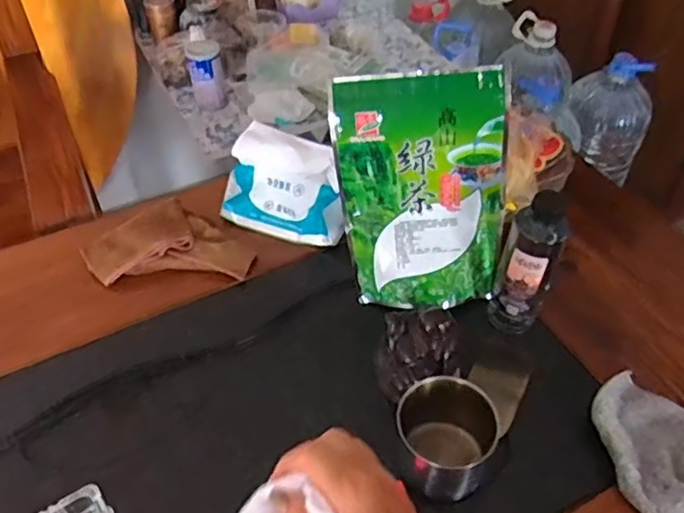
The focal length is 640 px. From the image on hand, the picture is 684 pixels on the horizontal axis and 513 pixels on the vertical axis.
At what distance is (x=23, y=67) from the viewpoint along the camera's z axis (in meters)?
1.200

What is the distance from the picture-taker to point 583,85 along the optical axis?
1592 millimetres

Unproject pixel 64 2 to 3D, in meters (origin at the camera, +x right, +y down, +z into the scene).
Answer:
(-0.609, -0.559, 1.416)

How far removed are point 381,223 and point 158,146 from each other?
3.891 ft

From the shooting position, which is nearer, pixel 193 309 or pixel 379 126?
pixel 379 126

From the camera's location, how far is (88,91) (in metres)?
1.534

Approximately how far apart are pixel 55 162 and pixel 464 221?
0.685 meters

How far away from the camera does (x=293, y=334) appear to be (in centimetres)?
71.3

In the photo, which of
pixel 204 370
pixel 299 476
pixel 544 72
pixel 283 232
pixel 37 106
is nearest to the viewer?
pixel 299 476

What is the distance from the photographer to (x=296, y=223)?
0.788 metres

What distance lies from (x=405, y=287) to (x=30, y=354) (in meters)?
0.409

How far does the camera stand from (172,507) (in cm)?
57.6

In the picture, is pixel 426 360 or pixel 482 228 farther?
pixel 482 228

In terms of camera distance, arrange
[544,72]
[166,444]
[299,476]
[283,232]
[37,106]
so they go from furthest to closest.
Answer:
[544,72], [37,106], [283,232], [166,444], [299,476]

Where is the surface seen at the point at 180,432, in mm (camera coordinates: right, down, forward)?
(-157, 171, 622)

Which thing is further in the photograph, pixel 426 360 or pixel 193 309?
pixel 193 309

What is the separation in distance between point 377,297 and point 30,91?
0.847 metres

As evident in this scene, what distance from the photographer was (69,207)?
0.968 meters

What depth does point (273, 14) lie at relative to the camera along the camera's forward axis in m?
1.455

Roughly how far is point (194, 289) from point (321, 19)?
3.227 feet

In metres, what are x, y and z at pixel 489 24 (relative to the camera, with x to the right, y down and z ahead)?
(0.394, -0.620, 1.696)

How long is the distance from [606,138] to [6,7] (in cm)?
138.5

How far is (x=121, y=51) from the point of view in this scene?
4.981 feet
